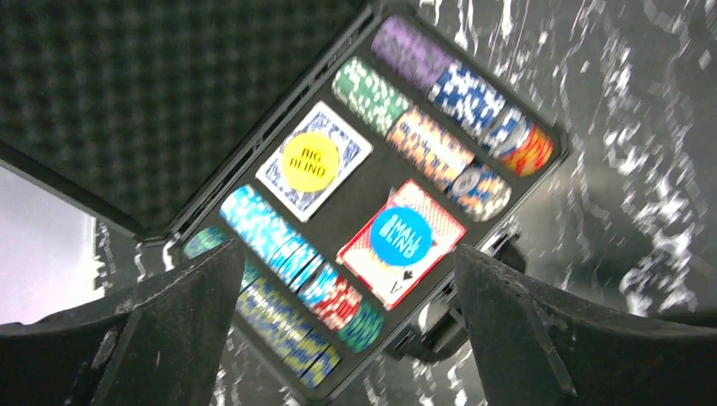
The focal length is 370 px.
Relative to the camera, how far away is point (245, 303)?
320 mm

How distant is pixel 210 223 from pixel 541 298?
314 mm

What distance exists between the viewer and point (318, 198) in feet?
1.067

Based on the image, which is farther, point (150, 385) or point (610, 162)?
point (610, 162)

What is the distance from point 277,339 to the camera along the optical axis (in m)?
0.314

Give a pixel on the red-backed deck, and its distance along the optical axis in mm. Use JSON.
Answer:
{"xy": [440, 226], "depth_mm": 305}

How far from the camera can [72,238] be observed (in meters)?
0.434

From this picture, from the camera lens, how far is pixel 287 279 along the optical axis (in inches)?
12.56

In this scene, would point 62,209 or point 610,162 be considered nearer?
point 610,162

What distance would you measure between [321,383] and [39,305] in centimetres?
33.4

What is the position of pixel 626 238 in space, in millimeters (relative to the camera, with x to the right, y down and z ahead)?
(258, 30, 339)

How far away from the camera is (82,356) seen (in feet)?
0.204

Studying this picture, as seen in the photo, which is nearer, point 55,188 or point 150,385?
point 150,385

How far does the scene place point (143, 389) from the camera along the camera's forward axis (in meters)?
0.081

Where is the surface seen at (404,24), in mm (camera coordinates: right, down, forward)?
(46, -158, 317)

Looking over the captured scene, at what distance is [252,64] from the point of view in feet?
1.093

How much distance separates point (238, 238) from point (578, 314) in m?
0.303

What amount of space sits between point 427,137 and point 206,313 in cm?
23.5
